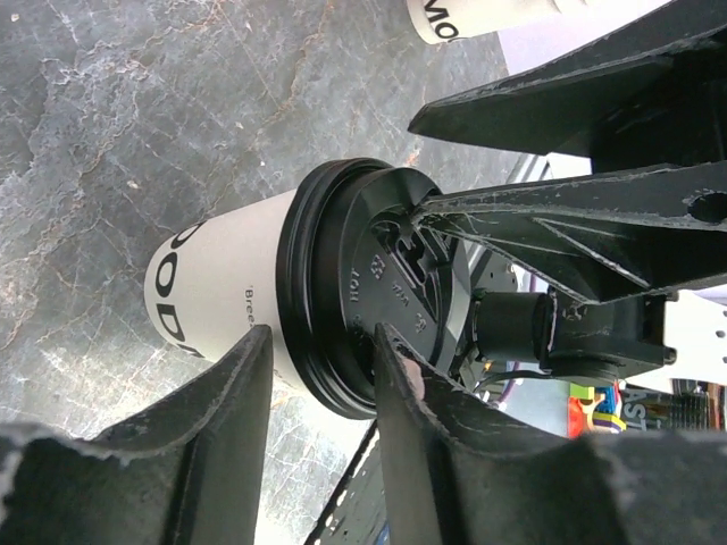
Straight-line distance, the surface at (323, 481) to the surface at (164, 195): 200mm.
In this image, the depth of the surface at (323, 481) is roughly 309mm.
For the surface at (648, 53) versus the surface at (156, 375), closer to the camera is the surface at (648, 53).
Relative to the camera, the surface at (164, 195) sits at a depth of 226mm.
Seen from the camera, of the surface at (446, 24) and the surface at (458, 316) the further one is the surface at (446, 24).
The surface at (25, 321) has a depth from the camera of 178mm.
The actual distance between the surface at (458, 316) and the surface at (446, 24) is close to 297mm.
